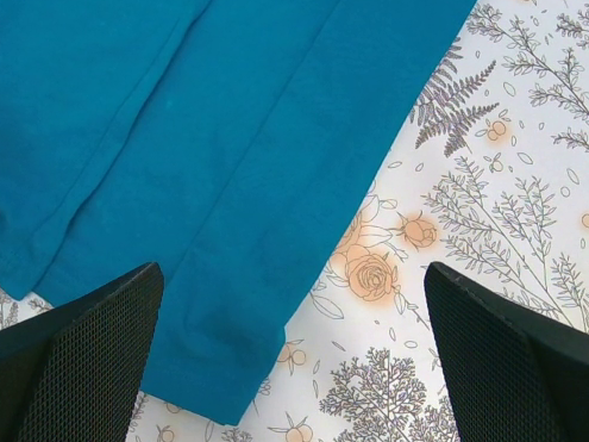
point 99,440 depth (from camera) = 4.1in
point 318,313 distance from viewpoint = 10.6in
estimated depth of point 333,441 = 10.3in
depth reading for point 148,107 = 10.9in
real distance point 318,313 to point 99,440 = 6.8in
